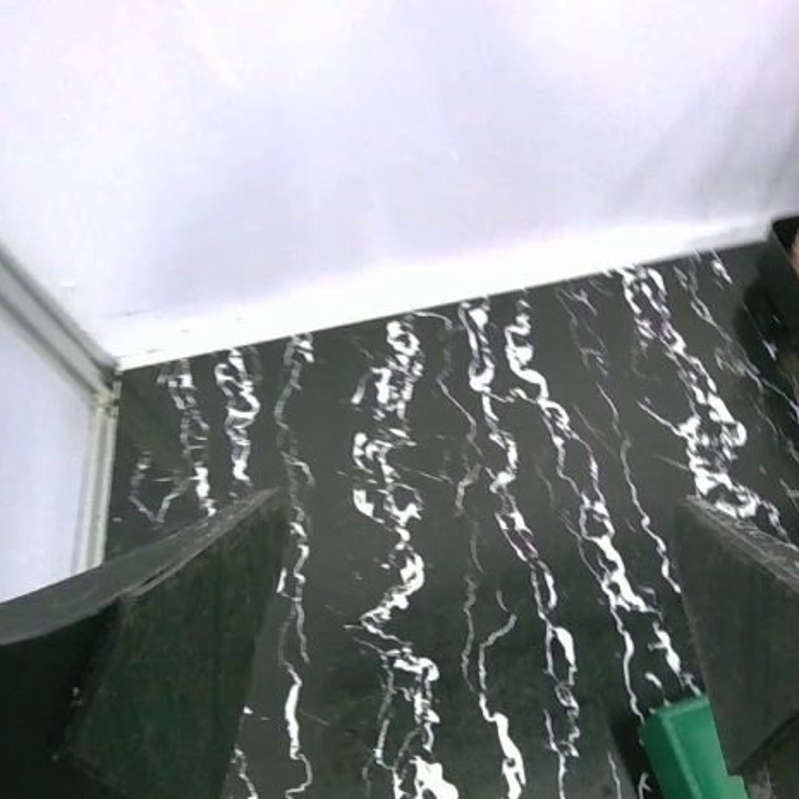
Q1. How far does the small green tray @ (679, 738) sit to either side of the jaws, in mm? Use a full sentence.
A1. The sideways correction needed to align the end effector with the small green tray @ (679, 738) is 117 mm to the right.

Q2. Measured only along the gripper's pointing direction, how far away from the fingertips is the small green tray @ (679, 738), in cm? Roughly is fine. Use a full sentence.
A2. To be level with the small green tray @ (679, 738), the gripper must still advance 3 cm.

